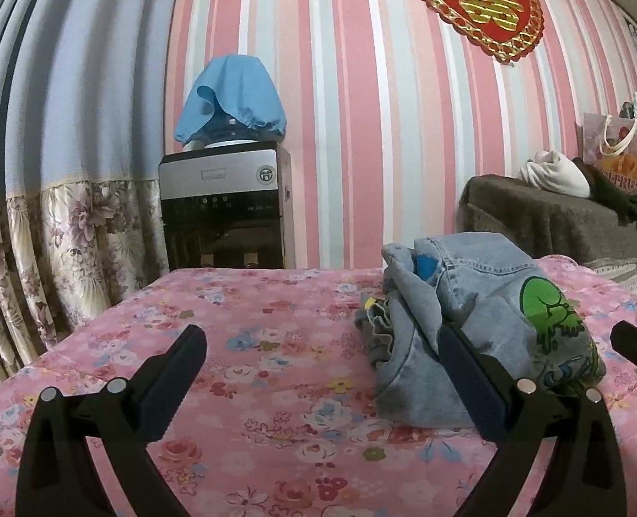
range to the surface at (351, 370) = 11.0 inches.
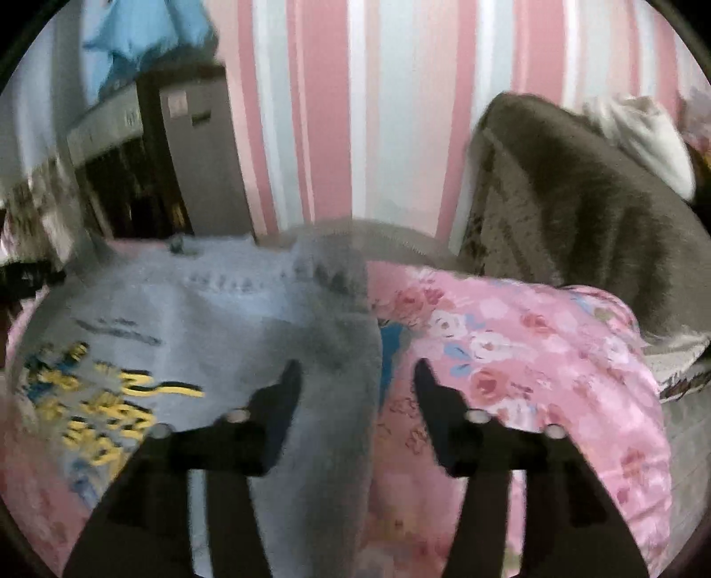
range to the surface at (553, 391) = 6.4 inches.
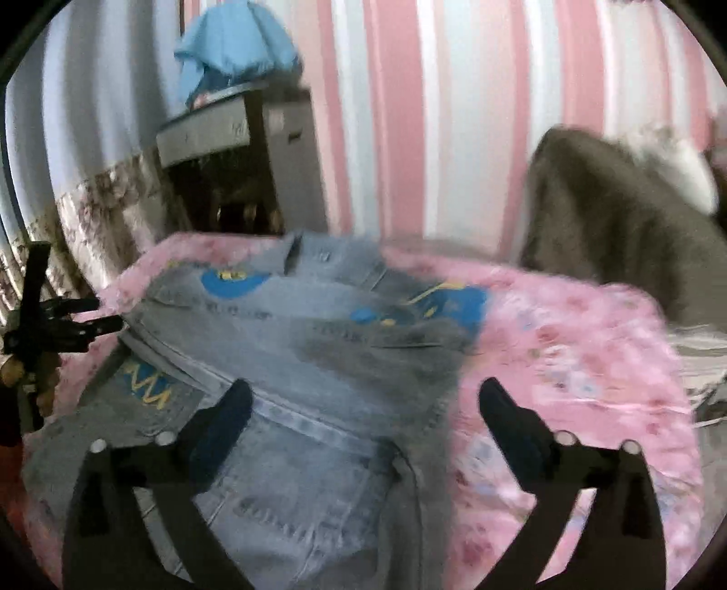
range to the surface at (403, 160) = 29.2 inches.
